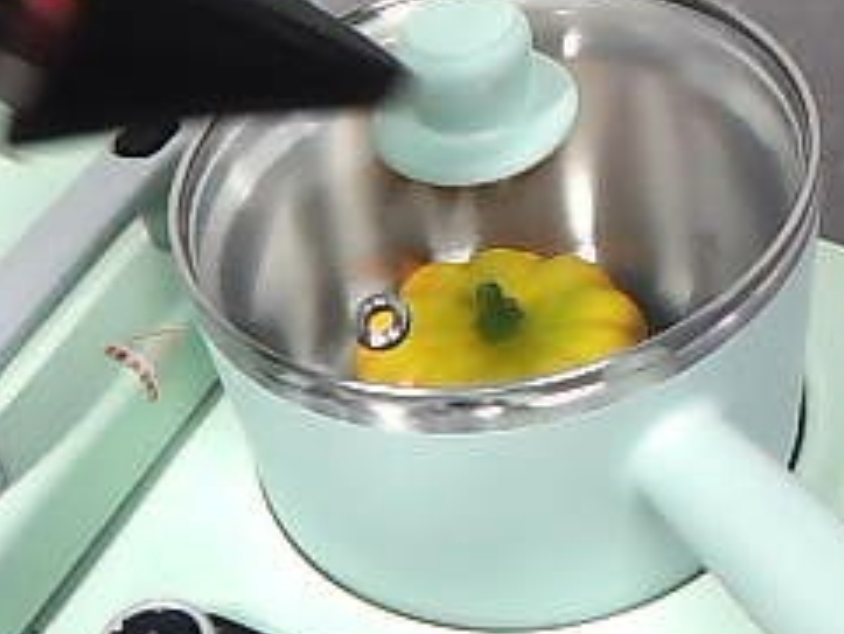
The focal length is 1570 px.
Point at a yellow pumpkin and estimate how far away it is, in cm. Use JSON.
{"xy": [509, 317], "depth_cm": 39.9}
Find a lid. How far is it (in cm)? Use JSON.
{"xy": [464, 222], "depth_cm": 42.2}
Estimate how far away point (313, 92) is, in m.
0.347
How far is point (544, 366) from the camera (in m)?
0.392
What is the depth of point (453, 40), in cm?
36.3
